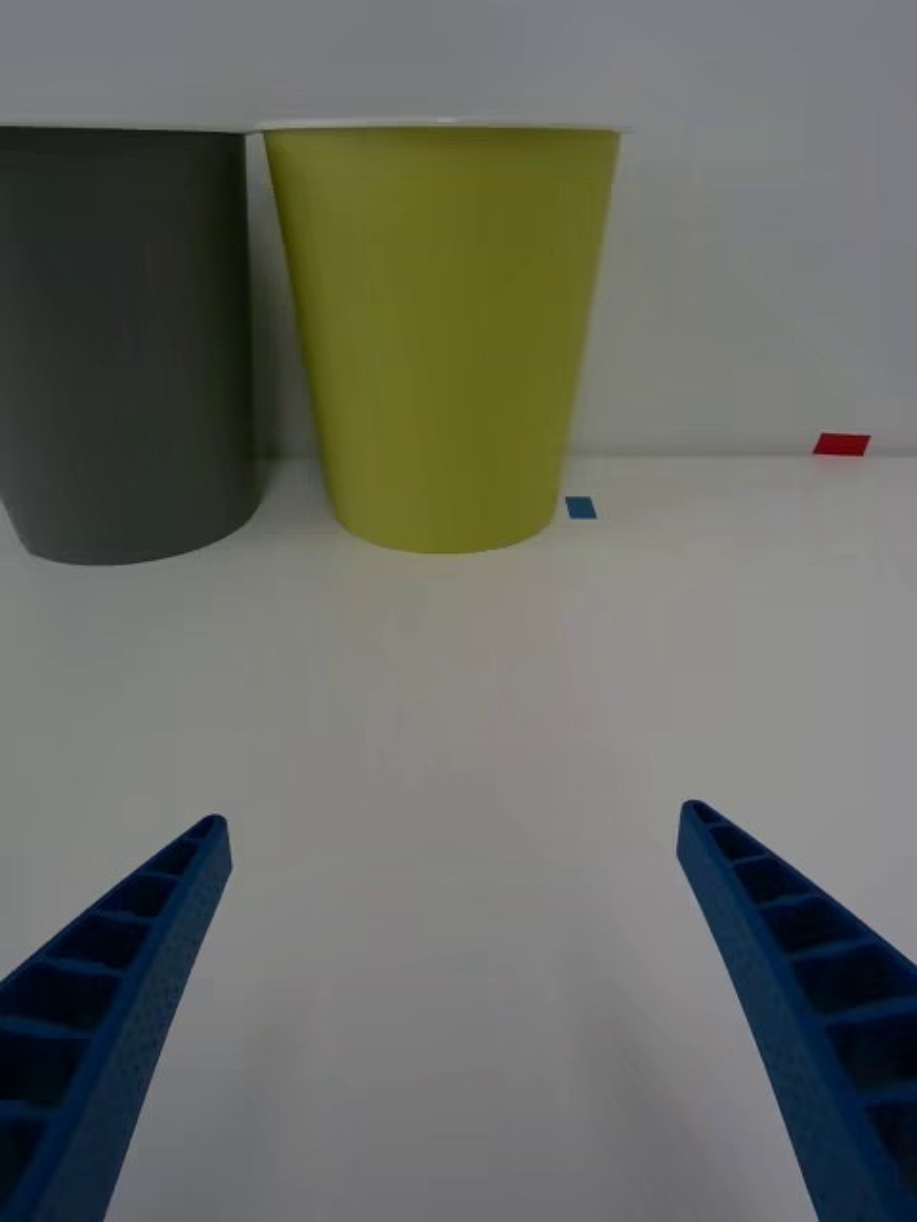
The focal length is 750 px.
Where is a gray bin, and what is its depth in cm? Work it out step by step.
Pixel: (125, 329)
Edge pixels: (128, 130), (128, 562)
Size in pixels = 562 - 130 = 432 px
Actual size: about 22.7 cm
Depth = focal length * actual size / size in pixels = 750 * 22.7 / 432 = 39.4 cm
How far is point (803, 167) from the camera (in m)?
0.516
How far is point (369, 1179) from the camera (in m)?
0.184
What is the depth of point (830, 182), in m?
0.522
